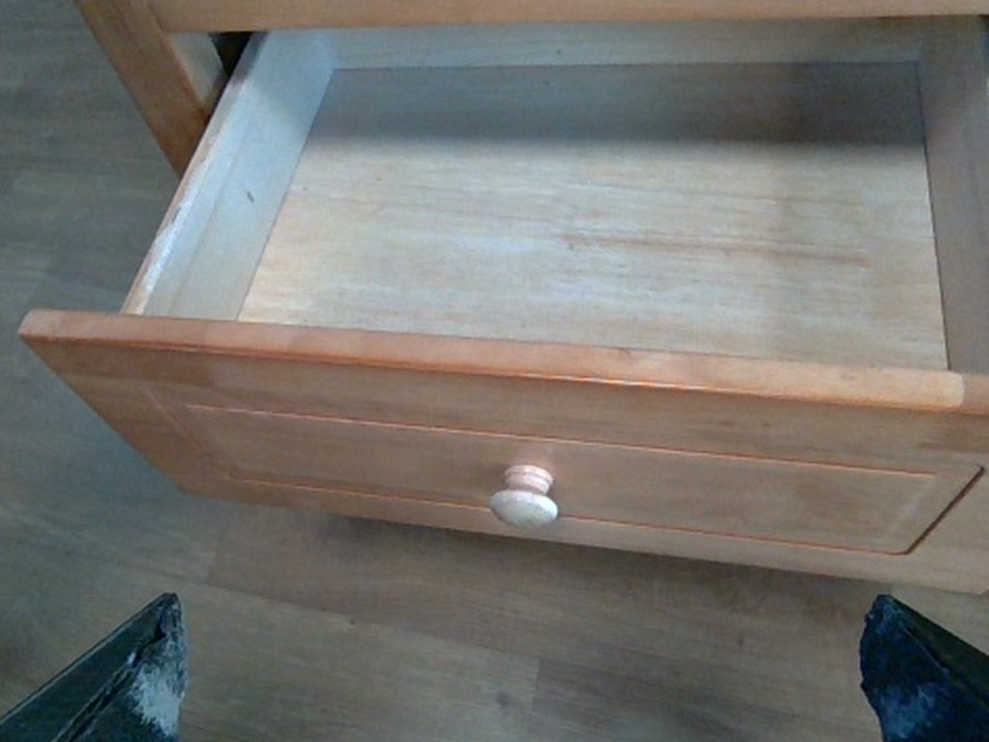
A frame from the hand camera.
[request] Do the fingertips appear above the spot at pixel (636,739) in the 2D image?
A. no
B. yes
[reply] B
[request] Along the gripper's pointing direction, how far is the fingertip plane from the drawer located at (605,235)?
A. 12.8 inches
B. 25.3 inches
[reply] A
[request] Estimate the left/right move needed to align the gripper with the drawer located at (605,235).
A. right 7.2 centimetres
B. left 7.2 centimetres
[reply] A
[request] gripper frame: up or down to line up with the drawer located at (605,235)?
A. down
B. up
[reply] A
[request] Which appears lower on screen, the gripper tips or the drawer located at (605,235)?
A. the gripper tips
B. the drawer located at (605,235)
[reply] A
